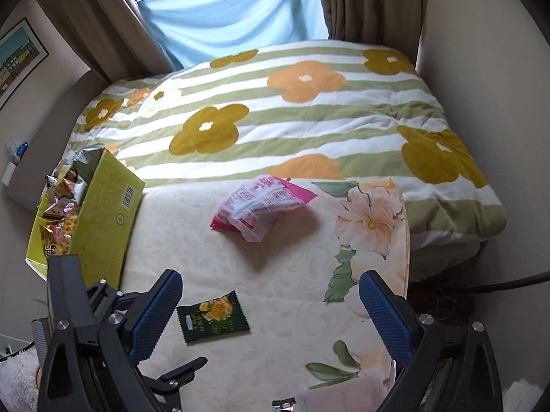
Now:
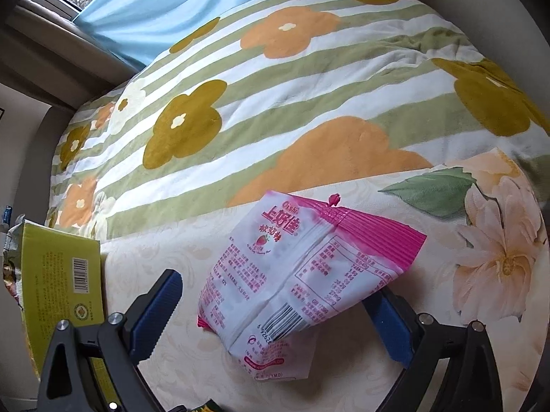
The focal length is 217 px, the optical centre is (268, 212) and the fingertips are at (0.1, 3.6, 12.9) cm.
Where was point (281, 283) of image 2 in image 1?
[260, 197]
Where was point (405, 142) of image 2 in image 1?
[349, 175]
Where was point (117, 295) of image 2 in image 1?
[150, 216]
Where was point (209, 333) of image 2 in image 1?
[215, 230]
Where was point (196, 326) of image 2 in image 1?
[208, 227]
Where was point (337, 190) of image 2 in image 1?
[292, 181]
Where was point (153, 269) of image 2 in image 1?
[188, 201]
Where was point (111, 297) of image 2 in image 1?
[143, 218]
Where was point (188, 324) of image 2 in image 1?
[203, 227]
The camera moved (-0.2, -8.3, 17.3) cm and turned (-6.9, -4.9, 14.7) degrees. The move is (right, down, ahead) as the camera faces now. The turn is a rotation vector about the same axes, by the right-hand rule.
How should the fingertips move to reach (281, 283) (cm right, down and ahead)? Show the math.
In image 1: (260, 197)
Lens distortion: small
With the camera's turn undone = (260, 197) rotated by (6.9, 4.9, -14.7) degrees = (271, 171)
Parallax in y = 171 − 283 = -112 px
Pixels from centre = 171 − 212 = -41 px
Depth = (focal length × move down − pixels from centre × move ahead) ÷ parallax = (217 × (-8.3) − (-41) × 17.3) ÷ (-112) = (-1801.1 − (-709.3)) ÷ (-112) = -1091.8 ÷ (-112) = 9.7 cm
Right of the camera = (x − centre x) × depth ÷ focal length = (281 − 268) × 9.7 ÷ 217 = 0.6 cm
Down from the camera = (y − centre y) × depth ÷ focal length = (283 − 212) × 9.7 ÷ 217 = 3.2 cm
Offset = (right, down, depth) − fingertips = (0.6, 3.2, 9.7) − (0.1, 3.6, 12.9) = (0.5, -0.4, -3.2) cm
If I closed now, would that point be between the fingertips? maybe
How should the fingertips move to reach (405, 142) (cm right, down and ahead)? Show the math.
In image 1: (349, 175)
Lens distortion: too large to triangulate
Depth ≈ 23.0 cm
Right of the camera ≈ 17.7 cm
Down from the camera ≈ -9.1 cm
Offset = (right, down, depth) − fingertips = (17.7, -9.1, 23.0) − (0.1, 3.6, 12.9) = (17.6, -12.7, 10.1) cm
If I closed now, would that point be between the fingertips? no
